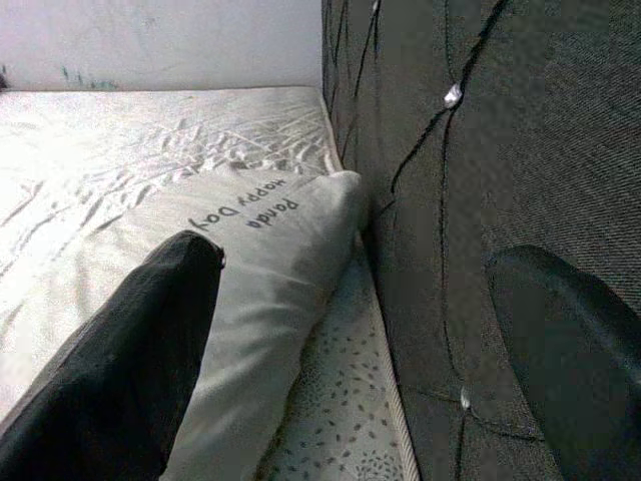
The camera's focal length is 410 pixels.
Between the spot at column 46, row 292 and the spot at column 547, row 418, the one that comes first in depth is the spot at column 547, row 418.
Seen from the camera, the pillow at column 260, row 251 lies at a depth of 46.7cm.
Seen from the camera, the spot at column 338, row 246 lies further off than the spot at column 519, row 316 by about 47.7cm.
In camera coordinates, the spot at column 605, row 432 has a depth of 6.4cm.
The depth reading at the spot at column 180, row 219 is 48.8cm.
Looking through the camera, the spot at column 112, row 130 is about 111.8cm away.
